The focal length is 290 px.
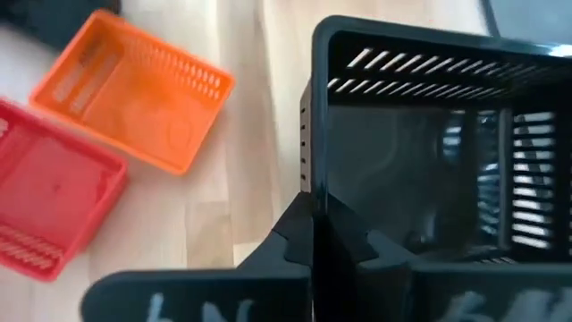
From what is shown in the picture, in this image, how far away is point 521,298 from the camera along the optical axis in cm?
3.5

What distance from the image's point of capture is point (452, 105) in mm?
196

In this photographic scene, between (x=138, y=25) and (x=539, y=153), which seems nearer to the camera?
(x=539, y=153)

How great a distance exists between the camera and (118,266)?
11.28 inches

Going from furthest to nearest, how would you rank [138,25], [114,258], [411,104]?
[138,25], [114,258], [411,104]

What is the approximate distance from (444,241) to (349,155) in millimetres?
90

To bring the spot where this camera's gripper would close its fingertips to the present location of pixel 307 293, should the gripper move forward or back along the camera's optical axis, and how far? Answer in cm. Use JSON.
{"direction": "back", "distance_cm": 7.4}

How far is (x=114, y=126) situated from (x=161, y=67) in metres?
0.08

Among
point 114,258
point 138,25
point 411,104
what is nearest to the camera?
point 411,104

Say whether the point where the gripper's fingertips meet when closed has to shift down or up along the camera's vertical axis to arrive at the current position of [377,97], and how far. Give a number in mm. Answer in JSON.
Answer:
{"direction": "up", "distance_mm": 57}

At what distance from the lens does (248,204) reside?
1.054 ft

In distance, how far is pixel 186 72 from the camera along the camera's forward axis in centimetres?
30.9

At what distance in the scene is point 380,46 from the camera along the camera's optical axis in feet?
0.38

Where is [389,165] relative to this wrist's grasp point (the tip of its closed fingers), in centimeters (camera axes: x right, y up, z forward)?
(5.6, 1.6, 7.5)

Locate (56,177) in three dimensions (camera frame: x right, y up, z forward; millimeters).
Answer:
(-232, -17, 291)

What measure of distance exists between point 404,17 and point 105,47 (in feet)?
1.26

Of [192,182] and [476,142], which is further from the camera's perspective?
[192,182]

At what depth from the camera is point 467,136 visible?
199 mm

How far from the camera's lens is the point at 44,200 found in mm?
286

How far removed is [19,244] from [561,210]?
41.6 cm

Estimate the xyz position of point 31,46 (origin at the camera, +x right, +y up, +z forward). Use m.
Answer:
(-0.276, 0.124, 0.312)

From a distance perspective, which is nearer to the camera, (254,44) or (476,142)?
(476,142)

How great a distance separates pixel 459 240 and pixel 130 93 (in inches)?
13.52

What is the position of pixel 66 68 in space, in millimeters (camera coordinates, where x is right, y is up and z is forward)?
(-207, 88, 272)

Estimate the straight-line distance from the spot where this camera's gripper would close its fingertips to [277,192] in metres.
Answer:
0.22

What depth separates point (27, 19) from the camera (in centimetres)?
31.7

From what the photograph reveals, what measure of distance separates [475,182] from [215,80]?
0.25 meters
